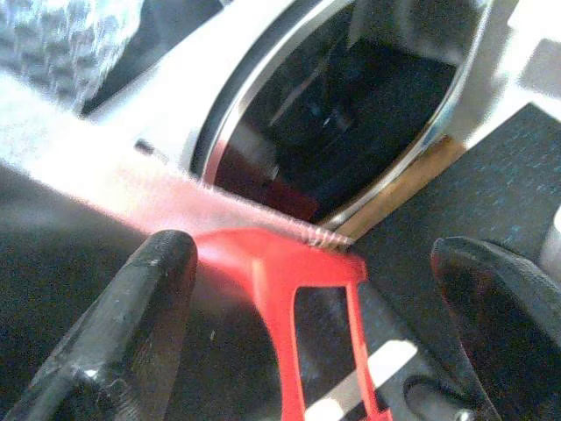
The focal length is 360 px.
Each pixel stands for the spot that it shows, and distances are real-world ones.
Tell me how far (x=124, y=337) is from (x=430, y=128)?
61.0 centimetres

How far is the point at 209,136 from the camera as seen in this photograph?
280 millimetres

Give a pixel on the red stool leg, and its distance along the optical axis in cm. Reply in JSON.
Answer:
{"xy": [280, 273], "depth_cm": 33.8}

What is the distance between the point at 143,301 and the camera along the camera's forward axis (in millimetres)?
64

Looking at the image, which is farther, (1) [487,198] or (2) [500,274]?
(1) [487,198]

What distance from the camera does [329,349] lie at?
0.609 m

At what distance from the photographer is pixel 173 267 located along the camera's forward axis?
78mm

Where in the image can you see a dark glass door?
[351,115]

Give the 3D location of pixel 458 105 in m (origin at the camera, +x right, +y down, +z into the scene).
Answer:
(0.291, -0.174, 0.587)

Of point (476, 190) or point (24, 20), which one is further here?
point (476, 190)

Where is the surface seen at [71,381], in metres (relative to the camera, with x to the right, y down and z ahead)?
(-0.031, 0.025, 0.052)

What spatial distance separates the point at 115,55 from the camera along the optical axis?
0.174 metres

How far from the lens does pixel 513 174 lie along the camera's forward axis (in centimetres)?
61.8

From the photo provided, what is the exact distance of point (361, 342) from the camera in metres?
0.609

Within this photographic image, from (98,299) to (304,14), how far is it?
9.43 inches

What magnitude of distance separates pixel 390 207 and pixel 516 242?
216 millimetres

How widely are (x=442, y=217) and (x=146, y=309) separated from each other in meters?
0.666

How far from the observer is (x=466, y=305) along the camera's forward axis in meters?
0.083

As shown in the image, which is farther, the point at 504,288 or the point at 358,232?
the point at 358,232
